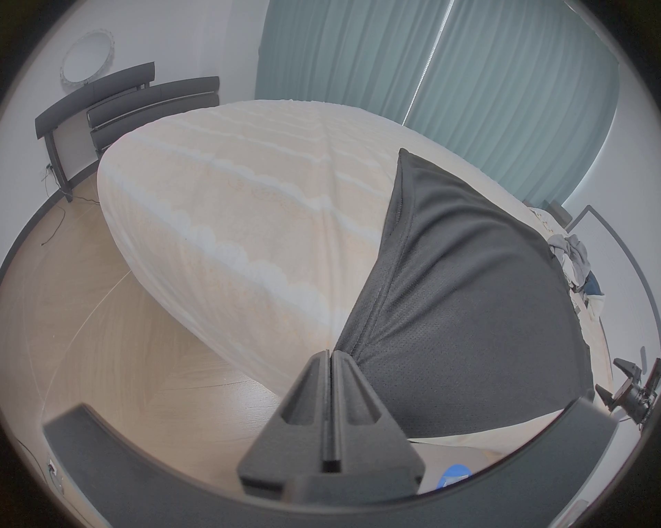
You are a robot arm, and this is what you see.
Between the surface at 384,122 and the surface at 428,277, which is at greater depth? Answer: The surface at 384,122, I'd say.
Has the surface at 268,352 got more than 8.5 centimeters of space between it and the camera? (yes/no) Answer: Yes.
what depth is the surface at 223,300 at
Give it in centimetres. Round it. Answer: That's 10 centimeters.
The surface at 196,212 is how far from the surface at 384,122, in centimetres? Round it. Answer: Roughly 98 centimeters in a straight line.
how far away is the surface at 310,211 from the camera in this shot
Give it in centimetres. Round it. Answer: Around 14 centimeters.
